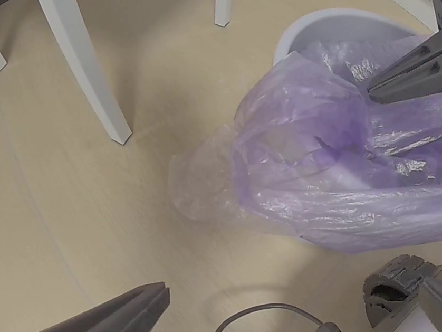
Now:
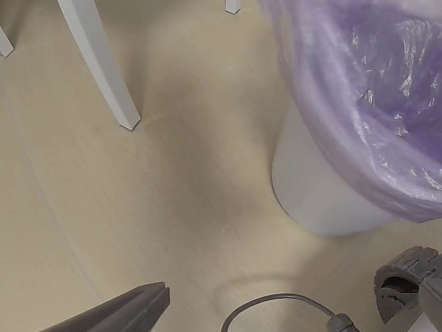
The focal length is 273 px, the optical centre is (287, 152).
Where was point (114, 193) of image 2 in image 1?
[106, 207]
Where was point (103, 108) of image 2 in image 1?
[95, 123]
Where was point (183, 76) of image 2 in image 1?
[173, 90]
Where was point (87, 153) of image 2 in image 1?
[80, 168]
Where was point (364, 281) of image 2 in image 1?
[353, 289]
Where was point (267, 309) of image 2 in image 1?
[257, 318]
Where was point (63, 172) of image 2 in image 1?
[56, 186]
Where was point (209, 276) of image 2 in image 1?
[201, 287]
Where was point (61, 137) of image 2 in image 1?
[54, 152]
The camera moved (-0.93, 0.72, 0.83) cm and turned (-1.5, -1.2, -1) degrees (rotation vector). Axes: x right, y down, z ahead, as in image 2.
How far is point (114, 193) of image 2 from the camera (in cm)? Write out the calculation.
Match in image 1: (106, 207)
Lens distortion: too large to triangulate
Depth by eye ~ 33.5 cm
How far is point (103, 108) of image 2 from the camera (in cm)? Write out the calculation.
Match in image 1: (95, 123)
Lens distortion: too large to triangulate
Depth by eye ~ 38.4 cm
